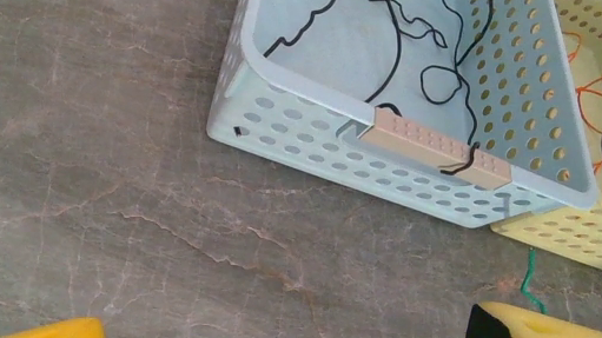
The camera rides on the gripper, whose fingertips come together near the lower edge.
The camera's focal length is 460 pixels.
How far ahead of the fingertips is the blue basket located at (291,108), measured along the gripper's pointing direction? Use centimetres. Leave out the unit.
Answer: 13.2
